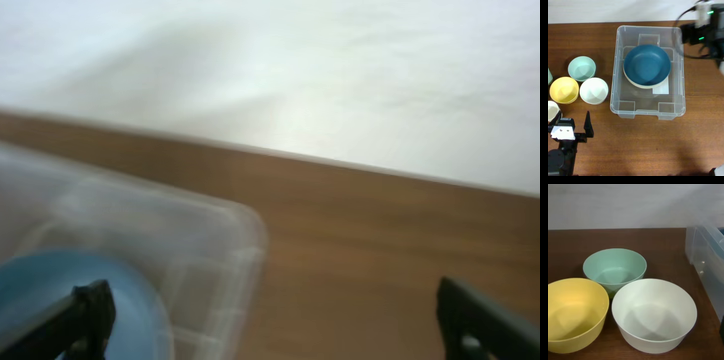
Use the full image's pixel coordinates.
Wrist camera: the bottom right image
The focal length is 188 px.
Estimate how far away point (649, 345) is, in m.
0.235
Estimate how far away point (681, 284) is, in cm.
38.1
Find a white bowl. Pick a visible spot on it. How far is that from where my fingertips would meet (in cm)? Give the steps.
Where the fingertips would meet: pixel (631, 323), depth: about 9.5 cm
White bowl: pixel (654, 314), depth: about 30.9 cm
Ahead = object depth - fingertip depth = 30.9 - 9.5 = 21.4 cm
Right of the fingertips: about 3.6 cm
Down from the fingertips: about 6.1 cm
Distance = sqrt(ahead^2 + right^2 + down^2) = sqrt(21.4^2 + 3.6^2 + 6.1^2) = 22.5 cm
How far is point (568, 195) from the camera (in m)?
0.560
